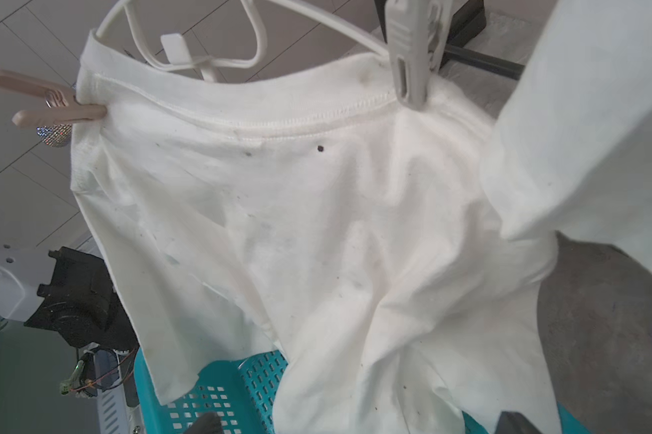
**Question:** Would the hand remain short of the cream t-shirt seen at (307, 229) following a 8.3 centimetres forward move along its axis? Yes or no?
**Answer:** yes

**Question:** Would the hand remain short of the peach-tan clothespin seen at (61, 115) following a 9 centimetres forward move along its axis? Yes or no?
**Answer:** yes

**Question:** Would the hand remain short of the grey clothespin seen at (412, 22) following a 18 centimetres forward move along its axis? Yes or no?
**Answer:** no

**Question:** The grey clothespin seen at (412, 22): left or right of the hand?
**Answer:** For the grey clothespin seen at (412, 22), it's right.

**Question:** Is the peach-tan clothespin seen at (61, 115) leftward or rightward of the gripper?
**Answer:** Left for the peach-tan clothespin seen at (61, 115).

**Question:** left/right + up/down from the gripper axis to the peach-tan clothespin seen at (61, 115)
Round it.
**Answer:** In the tool frame, pointing the fingers straight at the peach-tan clothespin seen at (61, 115) calls for a shift of 0.21 metres left and 0.05 metres up.

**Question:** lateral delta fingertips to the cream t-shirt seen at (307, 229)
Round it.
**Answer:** For the cream t-shirt seen at (307, 229): 0.04 metres left.

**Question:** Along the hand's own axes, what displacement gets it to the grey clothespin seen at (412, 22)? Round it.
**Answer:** The hand-frame displacement from the fingertips to the grey clothespin seen at (412, 22) is 0.02 metres right, 0.10 metres up and 0.08 metres forward.

